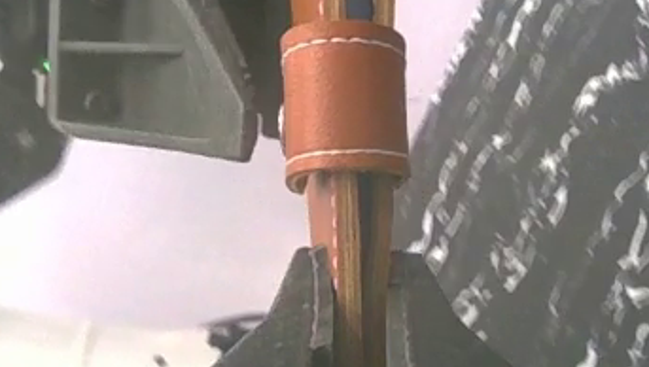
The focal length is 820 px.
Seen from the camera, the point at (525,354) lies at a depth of 486 mm.
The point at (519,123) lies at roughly 593 mm from the camera.
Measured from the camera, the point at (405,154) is 129 mm away.
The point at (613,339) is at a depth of 416 mm.
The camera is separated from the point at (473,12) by 746 mm.
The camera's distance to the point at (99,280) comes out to 846 mm.
